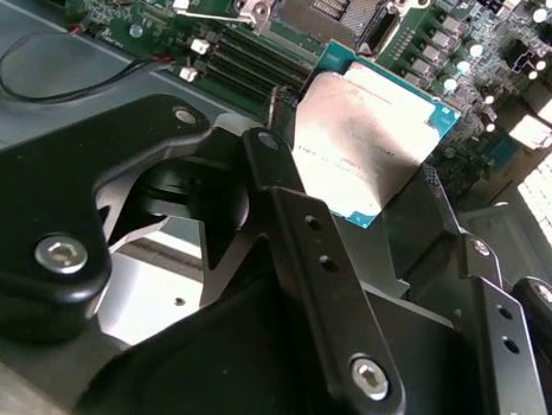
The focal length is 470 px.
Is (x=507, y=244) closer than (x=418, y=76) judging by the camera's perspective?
Yes

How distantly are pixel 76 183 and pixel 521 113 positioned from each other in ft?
0.94

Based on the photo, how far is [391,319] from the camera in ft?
0.28

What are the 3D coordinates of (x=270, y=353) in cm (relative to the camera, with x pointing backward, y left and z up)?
(-6.9, 0.1, -2.1)

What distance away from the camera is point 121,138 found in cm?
9.1

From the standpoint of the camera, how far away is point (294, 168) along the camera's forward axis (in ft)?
0.35

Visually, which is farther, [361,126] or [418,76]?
[418,76]

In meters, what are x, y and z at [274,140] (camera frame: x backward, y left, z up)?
(-0.116, 0.000, 0.017)

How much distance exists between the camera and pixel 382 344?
0.230ft

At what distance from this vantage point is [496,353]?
0.08 m

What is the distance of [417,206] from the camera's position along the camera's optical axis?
14.3cm

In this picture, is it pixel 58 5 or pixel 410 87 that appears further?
pixel 58 5

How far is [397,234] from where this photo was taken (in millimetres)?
147

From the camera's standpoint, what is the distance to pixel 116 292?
403 millimetres

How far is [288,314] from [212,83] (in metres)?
0.26

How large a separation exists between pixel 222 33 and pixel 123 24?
63mm

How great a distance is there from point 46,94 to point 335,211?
0.17 metres

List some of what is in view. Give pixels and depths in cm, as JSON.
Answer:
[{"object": "cpu", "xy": [368, 131], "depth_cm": 14.4}]
